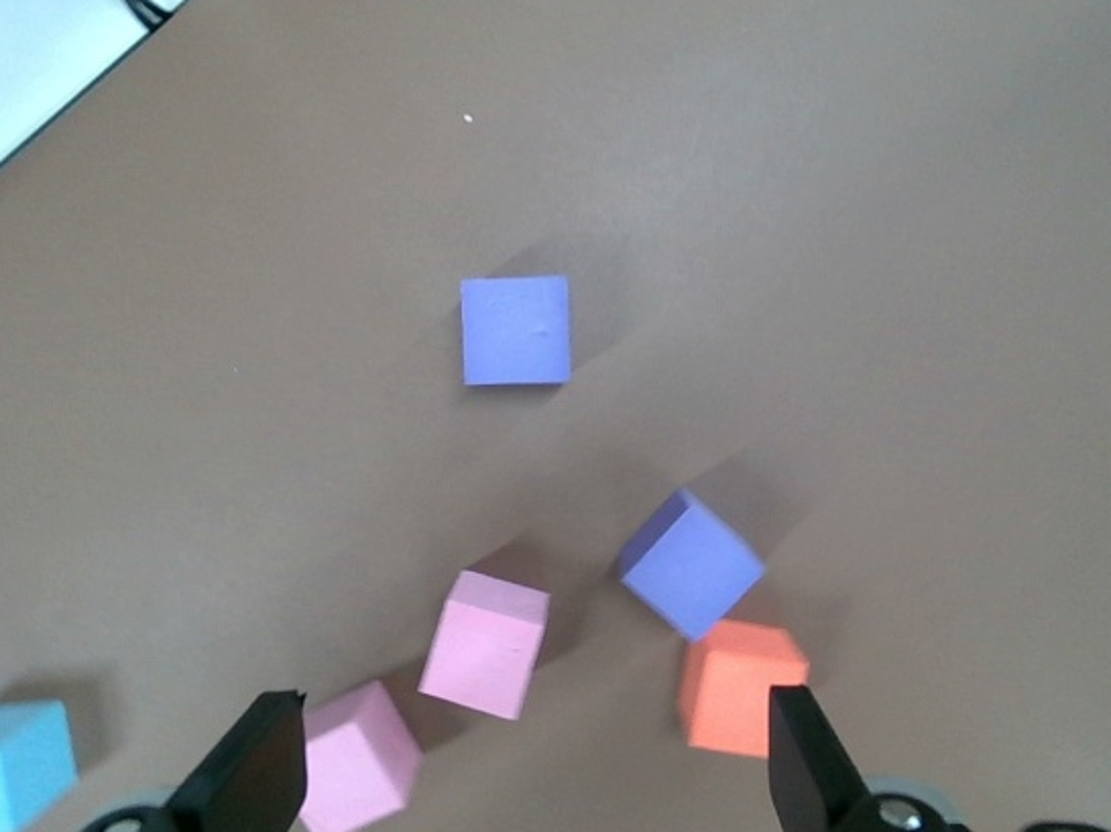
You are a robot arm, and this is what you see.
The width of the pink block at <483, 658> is 6.1 cm.
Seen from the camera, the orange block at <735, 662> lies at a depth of 46.9 cm.
